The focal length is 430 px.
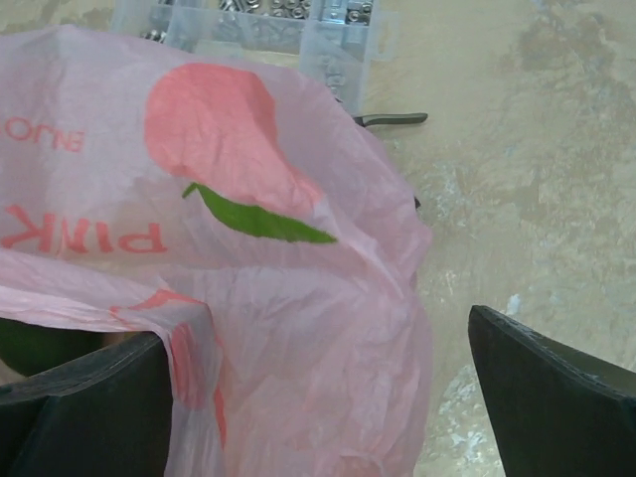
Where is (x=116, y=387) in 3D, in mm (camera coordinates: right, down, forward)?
(-39, 29, 86)

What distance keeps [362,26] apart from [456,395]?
0.967 ft

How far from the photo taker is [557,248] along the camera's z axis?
30.7cm

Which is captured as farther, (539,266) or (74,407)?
(539,266)

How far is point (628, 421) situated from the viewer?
0.061m

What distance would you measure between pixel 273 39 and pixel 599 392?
35.6 centimetres

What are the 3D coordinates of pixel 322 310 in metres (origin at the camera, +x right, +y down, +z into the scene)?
(0.002, 0.026, 0.155)

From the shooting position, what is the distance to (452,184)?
32.5cm

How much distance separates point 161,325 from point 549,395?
0.317 feet

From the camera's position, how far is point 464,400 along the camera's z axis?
291 mm

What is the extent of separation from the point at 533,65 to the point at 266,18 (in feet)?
0.730

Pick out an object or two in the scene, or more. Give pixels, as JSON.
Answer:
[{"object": "dark green fruit", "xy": [27, 343]}]

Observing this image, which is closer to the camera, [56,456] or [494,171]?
[56,456]

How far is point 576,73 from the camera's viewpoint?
335mm

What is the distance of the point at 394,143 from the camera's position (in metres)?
0.336

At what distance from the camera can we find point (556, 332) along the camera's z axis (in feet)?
0.967

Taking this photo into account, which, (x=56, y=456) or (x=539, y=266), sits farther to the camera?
(x=539, y=266)

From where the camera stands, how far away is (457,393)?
0.961 feet
